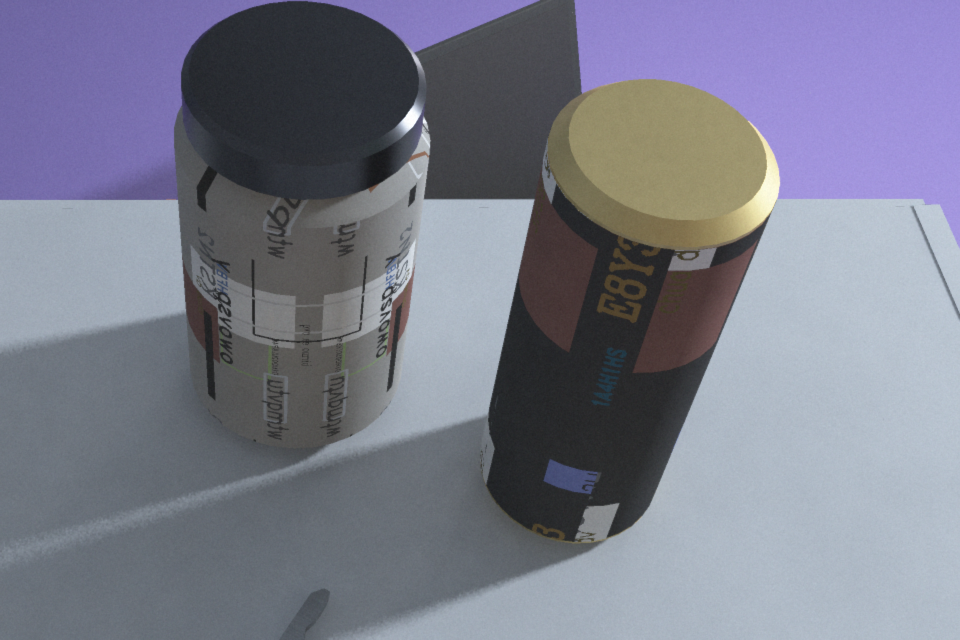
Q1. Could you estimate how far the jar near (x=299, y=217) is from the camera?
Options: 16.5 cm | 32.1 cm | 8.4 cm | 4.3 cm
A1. 32.1 cm

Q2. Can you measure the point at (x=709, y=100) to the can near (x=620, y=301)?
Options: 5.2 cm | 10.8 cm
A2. 5.2 cm

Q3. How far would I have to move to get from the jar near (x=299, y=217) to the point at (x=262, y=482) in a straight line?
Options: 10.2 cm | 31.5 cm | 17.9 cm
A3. 10.2 cm

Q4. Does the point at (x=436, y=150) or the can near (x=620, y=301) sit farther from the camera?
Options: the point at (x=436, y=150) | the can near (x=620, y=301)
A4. the point at (x=436, y=150)

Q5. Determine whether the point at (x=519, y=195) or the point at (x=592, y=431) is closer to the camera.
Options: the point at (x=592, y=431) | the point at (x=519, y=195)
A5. the point at (x=592, y=431)

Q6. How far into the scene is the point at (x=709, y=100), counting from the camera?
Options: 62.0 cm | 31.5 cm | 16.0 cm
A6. 31.5 cm

